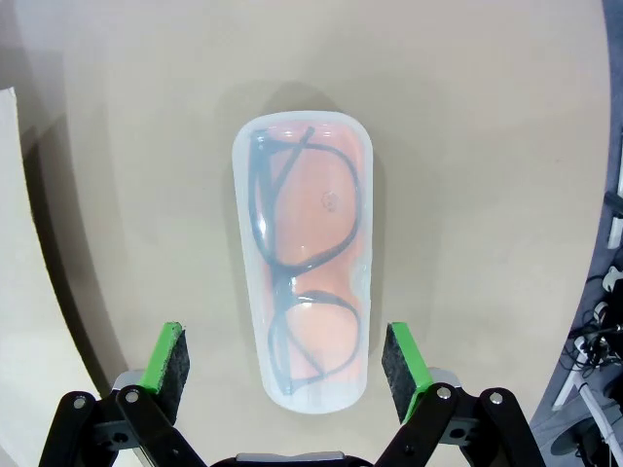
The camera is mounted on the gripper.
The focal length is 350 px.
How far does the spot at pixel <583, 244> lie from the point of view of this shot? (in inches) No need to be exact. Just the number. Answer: 7
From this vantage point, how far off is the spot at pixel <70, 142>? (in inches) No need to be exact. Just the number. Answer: 7
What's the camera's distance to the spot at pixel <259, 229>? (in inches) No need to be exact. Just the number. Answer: 6
